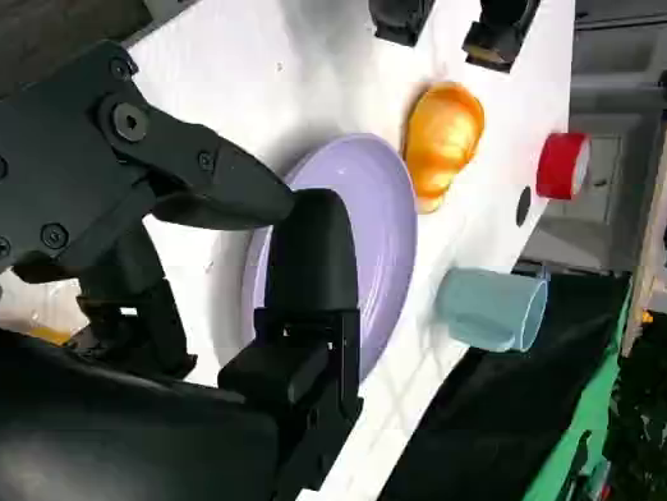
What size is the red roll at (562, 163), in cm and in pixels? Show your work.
Real span: about 9.1 cm
Opposite edges: (557, 198), (568, 133)
Span in pixels = sqrt((568 - 557)^2 + (198 - 133)^2) = 66 px
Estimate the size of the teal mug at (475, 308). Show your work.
Real span: about 11.0 cm
Opposite edges: (436, 303), (542, 318)
Span in pixels = sqrt((542 - 436)^2 + (318 - 303)^2) = 107 px
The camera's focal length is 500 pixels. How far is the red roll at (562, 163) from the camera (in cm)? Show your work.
Depth = focal length * real span / span in pixels = 500 * 9.1 / 66 = 68.9 cm
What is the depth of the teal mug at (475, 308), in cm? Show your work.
Depth = focal length * real span / span in pixels = 500 * 11.0 / 107 = 51.4 cm
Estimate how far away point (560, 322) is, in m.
1.063
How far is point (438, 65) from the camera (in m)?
0.419
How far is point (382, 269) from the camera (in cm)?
41.6
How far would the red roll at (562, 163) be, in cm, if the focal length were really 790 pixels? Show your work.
Depth = focal length * real span / span in pixels = 790 * 9.1 / 66 = 108.9 cm
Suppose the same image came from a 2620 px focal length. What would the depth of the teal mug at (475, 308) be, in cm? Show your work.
Depth = focal length * real span / span in pixels = 2620 * 11.0 / 107 = 269.3 cm
